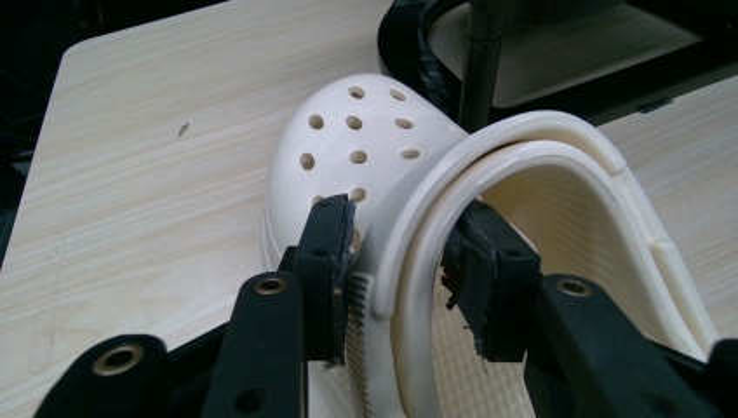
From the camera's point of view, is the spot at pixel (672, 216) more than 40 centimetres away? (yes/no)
no
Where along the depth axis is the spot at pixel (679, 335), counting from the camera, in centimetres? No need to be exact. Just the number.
10
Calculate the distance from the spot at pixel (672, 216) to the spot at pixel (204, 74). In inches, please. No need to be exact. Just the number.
14
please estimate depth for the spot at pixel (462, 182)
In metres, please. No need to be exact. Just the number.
0.08
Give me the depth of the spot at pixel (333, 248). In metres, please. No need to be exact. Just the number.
0.08
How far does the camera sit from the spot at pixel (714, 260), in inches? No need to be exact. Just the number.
7
